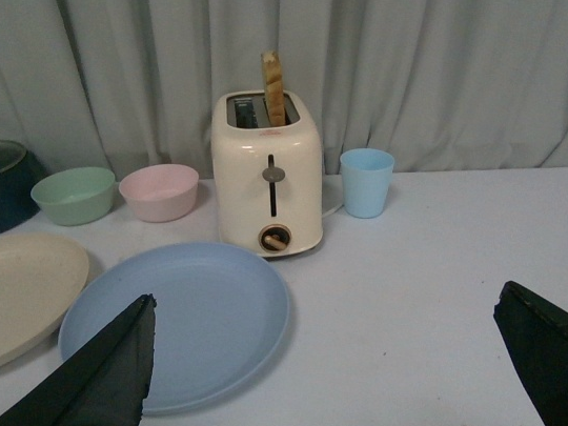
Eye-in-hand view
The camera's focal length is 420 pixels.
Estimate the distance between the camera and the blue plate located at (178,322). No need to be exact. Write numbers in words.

forty-four centimetres

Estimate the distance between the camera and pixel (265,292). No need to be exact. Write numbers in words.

forty-seven centimetres

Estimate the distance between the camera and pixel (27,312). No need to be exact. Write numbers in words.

forty-five centimetres

